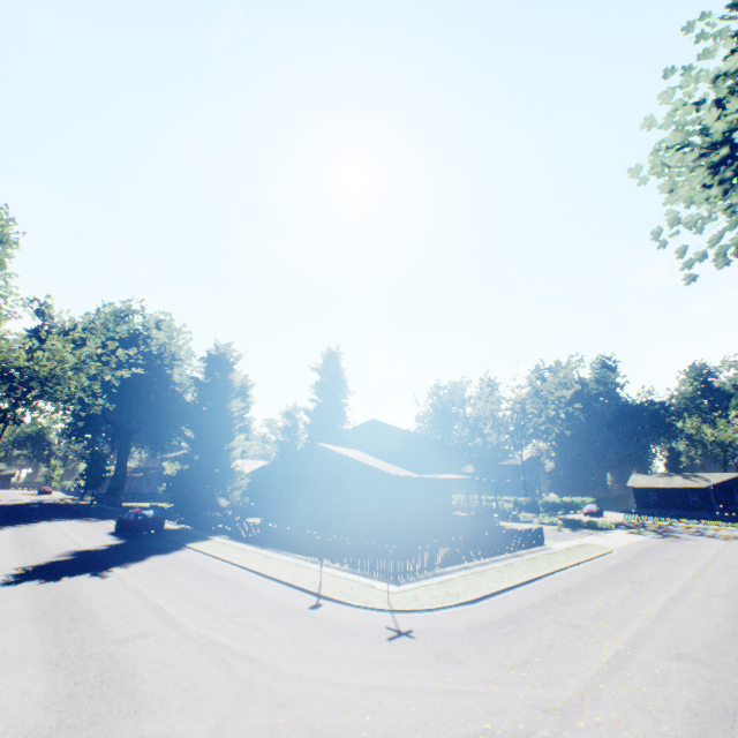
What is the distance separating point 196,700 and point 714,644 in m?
12.3

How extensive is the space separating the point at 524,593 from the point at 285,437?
2207 inches

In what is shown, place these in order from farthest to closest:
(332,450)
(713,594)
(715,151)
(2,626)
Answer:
(332,450)
(713,594)
(2,626)
(715,151)

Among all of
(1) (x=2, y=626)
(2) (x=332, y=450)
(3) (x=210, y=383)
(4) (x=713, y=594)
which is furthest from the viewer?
(3) (x=210, y=383)

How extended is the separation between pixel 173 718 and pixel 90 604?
7.73 meters

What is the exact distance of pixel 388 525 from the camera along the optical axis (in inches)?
503

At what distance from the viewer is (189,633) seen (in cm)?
932

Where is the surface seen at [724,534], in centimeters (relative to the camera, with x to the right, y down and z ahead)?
(3323, 1546, 3447)

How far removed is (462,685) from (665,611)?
9.26 metres

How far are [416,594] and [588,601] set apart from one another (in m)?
5.99

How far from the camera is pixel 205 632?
30.9 ft

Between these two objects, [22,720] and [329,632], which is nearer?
[22,720]

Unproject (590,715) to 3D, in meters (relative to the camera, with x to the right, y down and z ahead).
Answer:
(3.81, 5.95, 6.33)

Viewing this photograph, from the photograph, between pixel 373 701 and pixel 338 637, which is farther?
pixel 338 637

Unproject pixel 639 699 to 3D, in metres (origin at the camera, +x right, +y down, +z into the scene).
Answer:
(5.03, 6.14, 6.86)

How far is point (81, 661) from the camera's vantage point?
7.82 meters

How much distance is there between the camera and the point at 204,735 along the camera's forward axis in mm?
5598

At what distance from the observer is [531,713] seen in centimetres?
635

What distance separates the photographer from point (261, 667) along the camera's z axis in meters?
7.70

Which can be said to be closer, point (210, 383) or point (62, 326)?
point (210, 383)

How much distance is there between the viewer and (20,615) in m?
10.3

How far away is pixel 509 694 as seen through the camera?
6895 mm

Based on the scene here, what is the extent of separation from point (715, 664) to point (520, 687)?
5.06 meters
